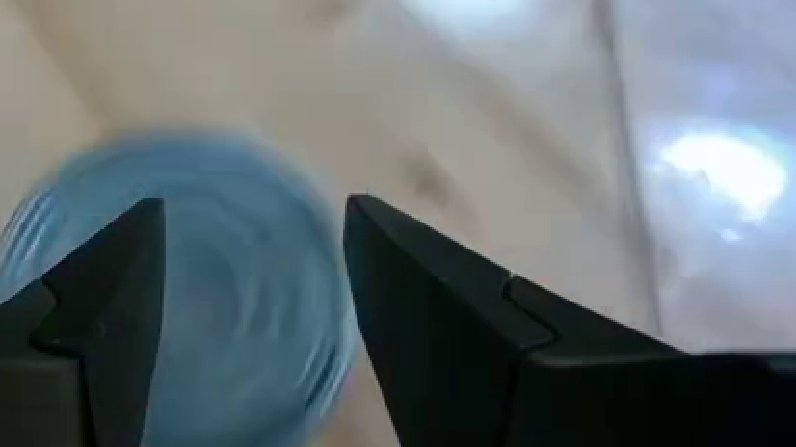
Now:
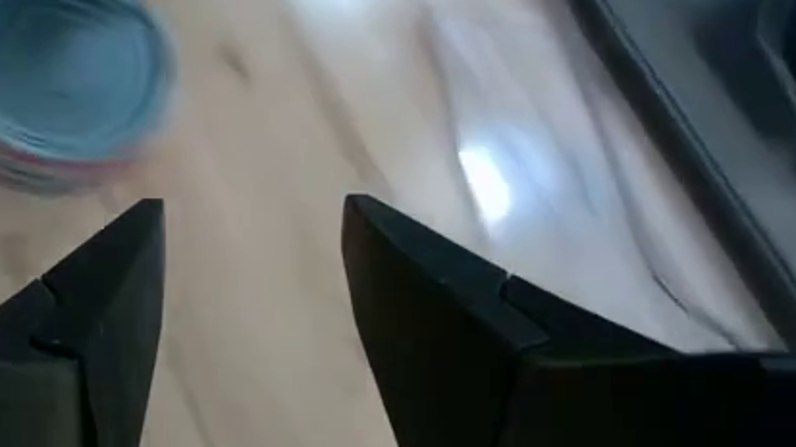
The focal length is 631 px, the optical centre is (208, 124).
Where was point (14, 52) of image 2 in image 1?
hidden
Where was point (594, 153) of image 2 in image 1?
out of view
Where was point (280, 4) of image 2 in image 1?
[471, 71]
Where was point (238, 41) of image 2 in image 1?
[429, 146]
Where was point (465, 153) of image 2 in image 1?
out of view
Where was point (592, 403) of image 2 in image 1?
on the gripper
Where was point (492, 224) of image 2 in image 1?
out of view
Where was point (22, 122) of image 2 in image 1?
hidden
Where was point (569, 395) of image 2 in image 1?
on the gripper
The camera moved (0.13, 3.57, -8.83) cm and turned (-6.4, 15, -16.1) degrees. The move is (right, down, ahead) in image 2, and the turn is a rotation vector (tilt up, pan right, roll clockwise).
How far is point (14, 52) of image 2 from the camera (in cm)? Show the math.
In image 1: hidden, so can't triangulate
Depth ≈ 21.7 cm
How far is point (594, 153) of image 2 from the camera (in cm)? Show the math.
In image 1: out of view, so can't triangulate
Depth ≈ 37.9 cm
